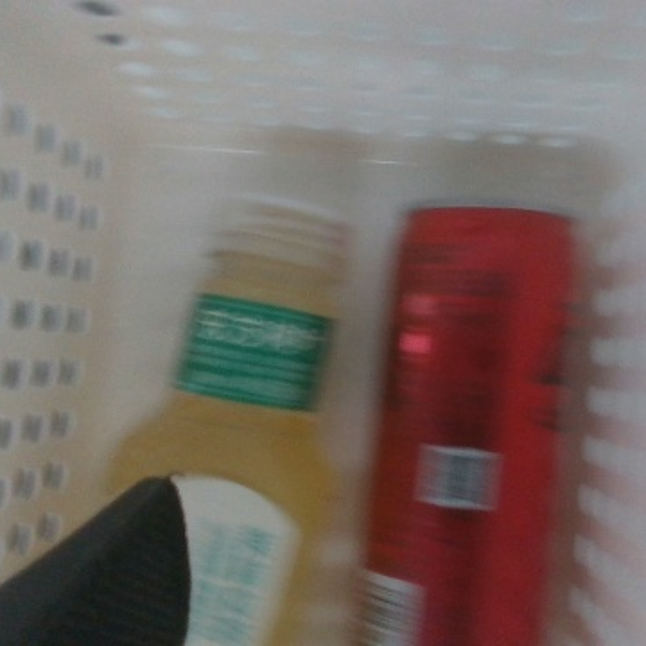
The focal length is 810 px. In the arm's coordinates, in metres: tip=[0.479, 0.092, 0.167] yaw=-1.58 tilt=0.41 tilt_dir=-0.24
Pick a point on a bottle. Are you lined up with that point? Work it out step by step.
Bottle: at (228, 438)
Where the gripper would land: (379, 440)
Offset right in the picture ≈ -0.043 m
Offset up in the picture ≈ 0.005 m
Picture right, in the arm's axes = (cos(yaw), sin(yaw)) = (cos(-1.58), sin(-1.58)) = (-0.009, -1.000)
Picture up, in the arm's axes = (-sin(yaw), cos(yaw)) = (1.000, -0.009)
Move = offset right · picture right + offset up · picture up = -0.043 · (-0.009, -1.000) + 0.005 · (1.000, -0.009) = (0.005, 0.043) m
Target = tip + move = (0.479, 0.092) + (0.005, 0.043) = (0.484, 0.135) m
Distance to move = √(0.005² + 0.043²) = 0.043 m
Lined up (within 0.02 m)? 0.043 ≥ 0.02, so no
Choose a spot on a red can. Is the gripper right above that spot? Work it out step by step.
Red can: at (471, 395)
Where the gripper would land: (379, 440)
Offset right in the picture ≈ 0.024 m
Offset up in the picture ≈ 0.014 m
Picture right, in the arm's axes = (cos(yaw), sin(yaw)) = (cos(-1.58), sin(-1.58)) = (-0.009, -1.000)
Picture up, in the arm's axes = (-sin(yaw), cos(yaw)) = (1.000, -0.009)
Move = offset right · picture right + offset up · picture up = 0.024 · (-0.009, -1.000) + 0.014 · (1.000, -0.009) = (0.014, -0.024) m
Target = tip + move = (0.479, 0.092) + (0.014, -0.024) = (0.493, 0.068) m
Distance to move = √(0.014² + (-0.024)²) = 0.028 m
Lined up (within 0.02 m)? 0.028 ≥ 0.02, so no
